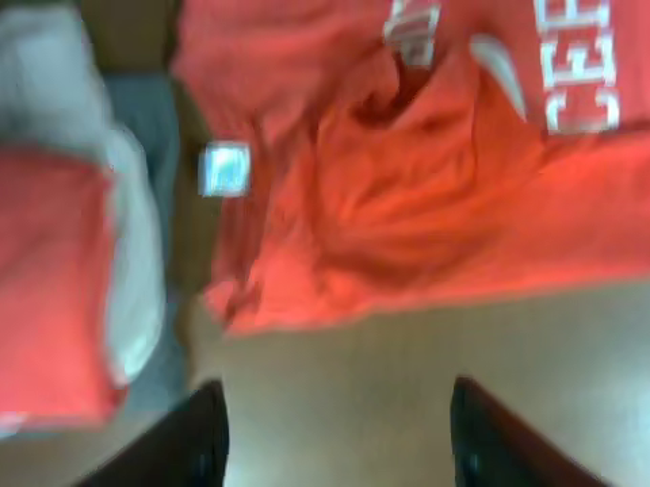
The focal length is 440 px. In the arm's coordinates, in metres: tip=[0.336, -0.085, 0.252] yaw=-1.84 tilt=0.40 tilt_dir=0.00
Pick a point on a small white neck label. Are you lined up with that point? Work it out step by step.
Small white neck label: pixel (224, 171)
Spot straight below the gripper: (377, 263)
Error right in the picture ≈ -0.124 m
Error up in the picture ≈ 0.070 m
Picture right, in the arm's axes = (cos(yaw), sin(yaw)) = (cos(-1.84), sin(-1.84)) = (-0.266, -0.964)
Picture up, in the arm's axes = (-sin(yaw), cos(yaw)) = (0.964, -0.266)
Move = error right × picture right + error up × picture up = -0.124 × (-0.266, -0.964) + 0.070 × (0.964, -0.266) = (0.100, 0.101) m
New position = tip + move = (0.336, -0.085) + (0.100, 0.101) = (0.436, 0.016) m
Distance to move = √(0.100² + 0.101²) = 0.142 m
Lined up (within 0.02 m)? 0.142 ≥ 0.02, so no
